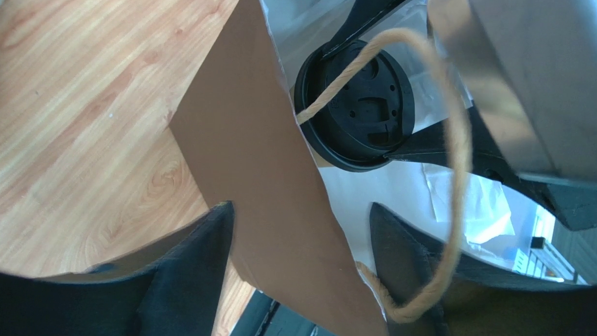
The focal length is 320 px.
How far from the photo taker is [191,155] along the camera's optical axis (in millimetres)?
329

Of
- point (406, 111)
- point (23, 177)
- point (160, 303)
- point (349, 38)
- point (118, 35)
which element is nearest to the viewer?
point (160, 303)

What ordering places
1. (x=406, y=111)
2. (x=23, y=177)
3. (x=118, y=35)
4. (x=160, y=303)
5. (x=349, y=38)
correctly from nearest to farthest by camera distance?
(x=160, y=303) → (x=349, y=38) → (x=406, y=111) → (x=23, y=177) → (x=118, y=35)

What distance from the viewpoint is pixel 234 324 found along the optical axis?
376mm

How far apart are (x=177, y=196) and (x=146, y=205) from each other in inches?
1.30

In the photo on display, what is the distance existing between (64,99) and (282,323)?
356 mm

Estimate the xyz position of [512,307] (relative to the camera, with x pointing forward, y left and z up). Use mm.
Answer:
(47, -33, -21)

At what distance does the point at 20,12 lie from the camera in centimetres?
31.5

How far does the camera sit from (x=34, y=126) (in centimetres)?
30.9

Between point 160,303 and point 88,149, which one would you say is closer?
point 160,303

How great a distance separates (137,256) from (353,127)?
13.7 cm

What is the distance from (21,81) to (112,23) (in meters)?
0.11

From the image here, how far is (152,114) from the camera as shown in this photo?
0.36 meters

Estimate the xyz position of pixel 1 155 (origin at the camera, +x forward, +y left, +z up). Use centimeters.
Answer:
(29.4, 27.6, 1.1)

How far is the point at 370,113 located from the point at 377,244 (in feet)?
0.32

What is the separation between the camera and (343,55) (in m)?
0.19

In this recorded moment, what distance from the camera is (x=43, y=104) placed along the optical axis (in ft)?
1.03

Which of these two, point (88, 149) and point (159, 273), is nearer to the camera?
point (159, 273)

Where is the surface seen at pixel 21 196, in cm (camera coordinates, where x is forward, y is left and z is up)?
(29.7, 26.0, -2.7)

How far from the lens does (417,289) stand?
84 mm

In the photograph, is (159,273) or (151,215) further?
(151,215)

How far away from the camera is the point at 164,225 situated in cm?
35.3

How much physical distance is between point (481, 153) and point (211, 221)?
119 mm
